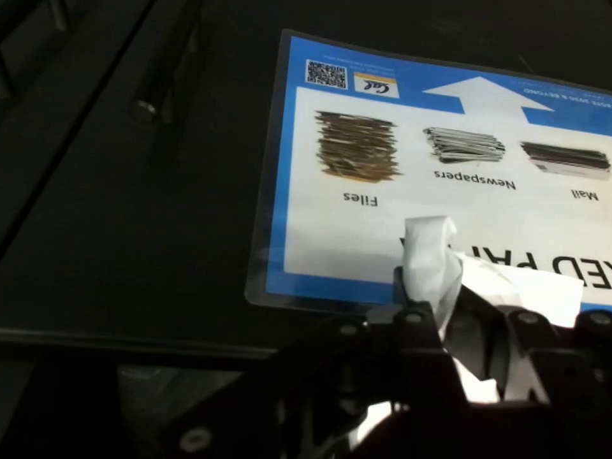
farther object (the point at column 233, row 25 | the point at column 346, row 256): point at column 233, row 25
the point at column 176, row 286 or the point at column 547, row 48 in front: point at column 176, row 286
the point at column 482, row 159 distance to camera (mm): 265
camera-to-point at column 521, row 310 distance (mm): 128
dist the point at column 547, row 48 to the point at column 482, row 159 (mm): 203
sensor-to-point at column 433, row 292 distance (mm): 147
3D distance between the point at column 233, row 25 and the point at column 346, row 256 (mm): 204
